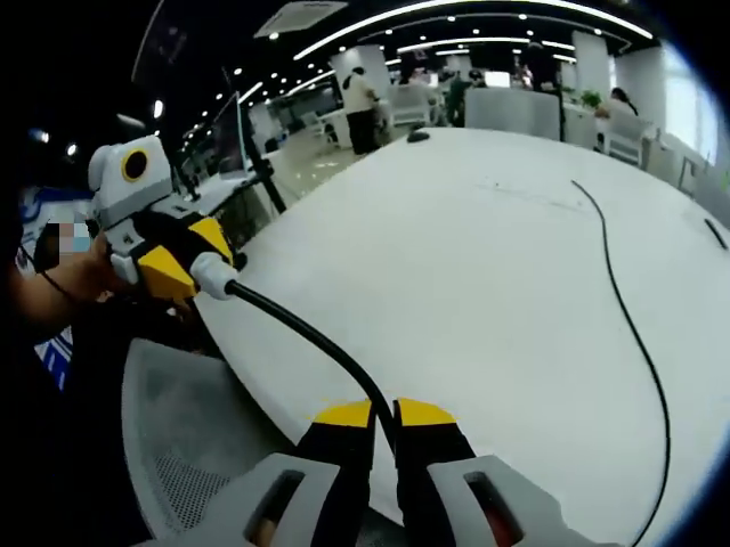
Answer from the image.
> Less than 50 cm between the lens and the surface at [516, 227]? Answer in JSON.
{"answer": true}
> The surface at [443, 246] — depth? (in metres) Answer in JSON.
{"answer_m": 0.37}
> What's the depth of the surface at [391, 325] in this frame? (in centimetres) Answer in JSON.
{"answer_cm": 30}
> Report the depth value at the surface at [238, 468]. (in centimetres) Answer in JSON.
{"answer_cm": 17}
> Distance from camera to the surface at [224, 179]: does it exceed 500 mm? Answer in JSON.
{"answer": true}
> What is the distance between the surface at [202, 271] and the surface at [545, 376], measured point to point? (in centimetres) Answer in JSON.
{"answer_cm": 30}
